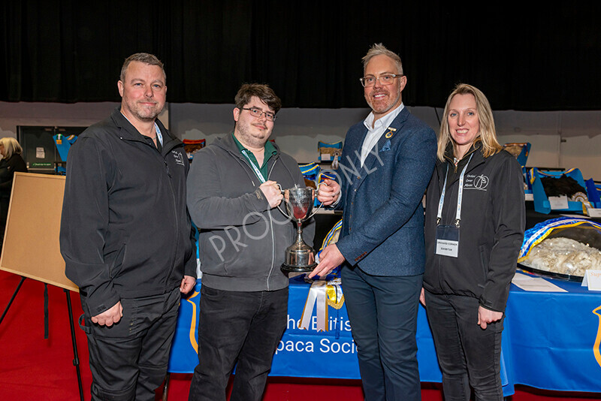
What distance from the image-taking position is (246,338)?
1.92 metres

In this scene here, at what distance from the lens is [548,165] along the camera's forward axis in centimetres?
841

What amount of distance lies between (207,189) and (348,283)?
0.80 meters

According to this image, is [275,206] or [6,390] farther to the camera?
[6,390]

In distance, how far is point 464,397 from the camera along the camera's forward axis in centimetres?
181

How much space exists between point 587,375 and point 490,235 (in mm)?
1080

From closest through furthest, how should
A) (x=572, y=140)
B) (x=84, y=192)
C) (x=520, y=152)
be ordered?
1. (x=84, y=192)
2. (x=520, y=152)
3. (x=572, y=140)

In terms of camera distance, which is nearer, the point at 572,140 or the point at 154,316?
the point at 154,316

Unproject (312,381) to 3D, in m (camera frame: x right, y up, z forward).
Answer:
(0.08, -1.21, 2.65)

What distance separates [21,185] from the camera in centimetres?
259

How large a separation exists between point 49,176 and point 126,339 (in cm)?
134

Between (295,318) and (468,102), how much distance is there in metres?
1.44

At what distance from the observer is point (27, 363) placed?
289 cm

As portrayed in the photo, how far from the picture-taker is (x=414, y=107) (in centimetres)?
850

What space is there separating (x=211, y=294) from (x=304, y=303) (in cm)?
67

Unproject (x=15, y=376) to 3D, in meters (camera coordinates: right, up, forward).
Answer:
(-1.93, -1.19, 2.69)

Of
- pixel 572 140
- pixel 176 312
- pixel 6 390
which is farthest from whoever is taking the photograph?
pixel 572 140

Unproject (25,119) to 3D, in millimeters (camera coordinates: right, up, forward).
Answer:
(-5809, 1720, 8398)

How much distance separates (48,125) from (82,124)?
2.33 ft

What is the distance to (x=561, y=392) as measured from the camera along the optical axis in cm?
245

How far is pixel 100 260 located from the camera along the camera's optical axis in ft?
5.08

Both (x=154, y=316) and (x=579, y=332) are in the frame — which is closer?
(x=154, y=316)

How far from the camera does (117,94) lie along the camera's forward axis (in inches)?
275
